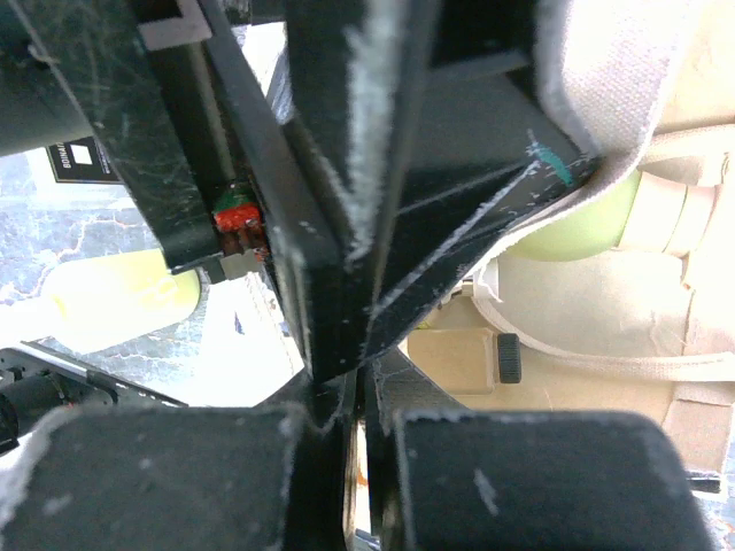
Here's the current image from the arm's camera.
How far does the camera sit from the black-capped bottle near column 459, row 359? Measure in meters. Close to 0.303 m.
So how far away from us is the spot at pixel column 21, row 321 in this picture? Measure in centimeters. Its depth is about 31.9 cm.
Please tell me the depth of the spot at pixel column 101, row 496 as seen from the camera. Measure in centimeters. I'd estimate 3.0 cm.
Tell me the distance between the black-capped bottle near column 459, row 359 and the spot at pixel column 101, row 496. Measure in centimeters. It's about 28.7 cm.
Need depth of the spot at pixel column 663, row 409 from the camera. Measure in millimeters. The spot at pixel column 663, row 409 sits about 327 mm away.
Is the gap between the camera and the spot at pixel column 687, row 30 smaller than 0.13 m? yep
